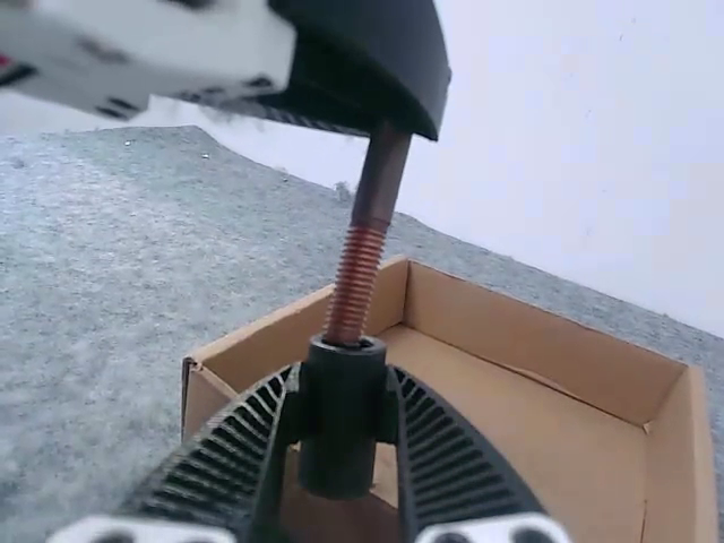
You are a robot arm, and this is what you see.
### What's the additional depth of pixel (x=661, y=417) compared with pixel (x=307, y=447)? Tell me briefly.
The range offset of pixel (x=661, y=417) beyond pixel (x=307, y=447) is 11.9 cm.

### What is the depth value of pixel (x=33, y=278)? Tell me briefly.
Pixel (x=33, y=278) lies at roughly 27.8 cm from the camera.

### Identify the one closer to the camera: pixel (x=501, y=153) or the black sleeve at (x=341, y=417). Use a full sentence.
When pixel (x=501, y=153) and the black sleeve at (x=341, y=417) are compared by distance to the camera, the closer is the black sleeve at (x=341, y=417).

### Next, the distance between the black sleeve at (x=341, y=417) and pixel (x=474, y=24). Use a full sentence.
The black sleeve at (x=341, y=417) and pixel (x=474, y=24) sit about 38.8 cm from each other.

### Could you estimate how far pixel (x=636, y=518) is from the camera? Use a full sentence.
From where the picture was taken, pixel (x=636, y=518) is about 19.2 cm away.

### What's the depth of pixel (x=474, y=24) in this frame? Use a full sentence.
In this image, the depth of pixel (x=474, y=24) is roughly 41.0 cm.

